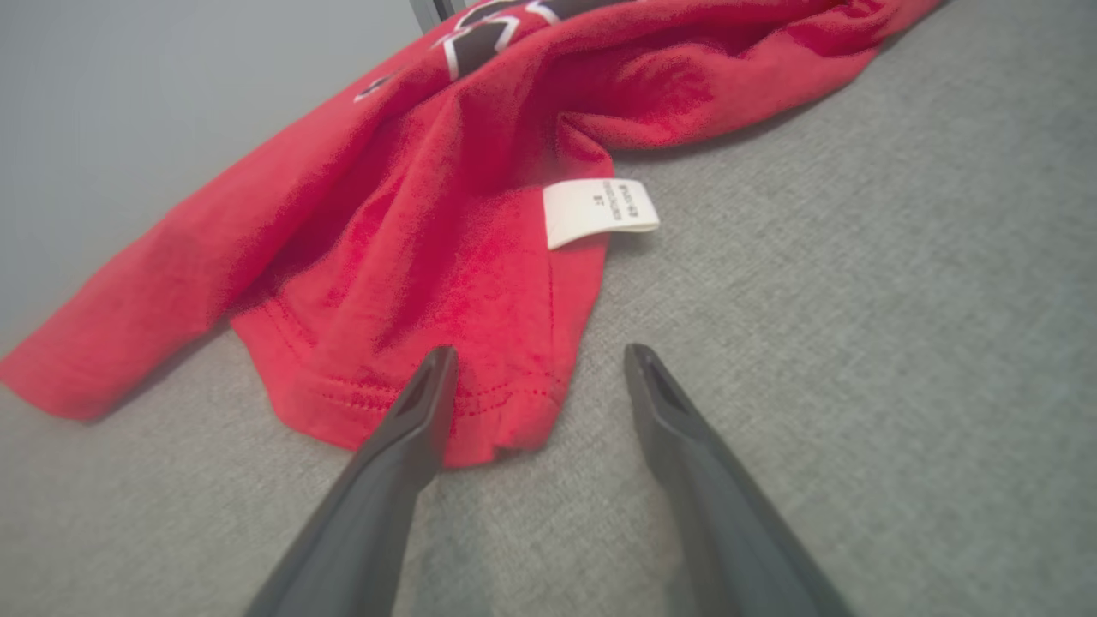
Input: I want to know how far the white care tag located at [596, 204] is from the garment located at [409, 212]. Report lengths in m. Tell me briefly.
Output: They're about 0.051 metres apart.
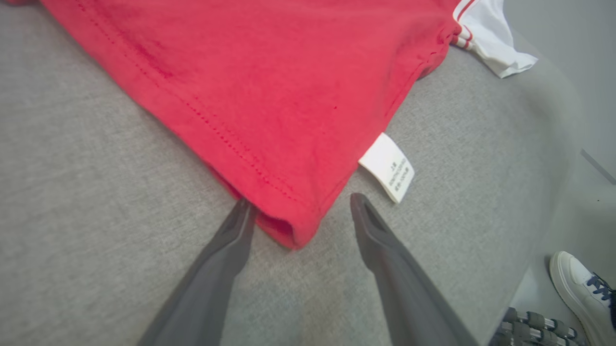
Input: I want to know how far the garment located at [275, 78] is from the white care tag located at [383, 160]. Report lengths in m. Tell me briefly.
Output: They're about 0.070 metres apart.
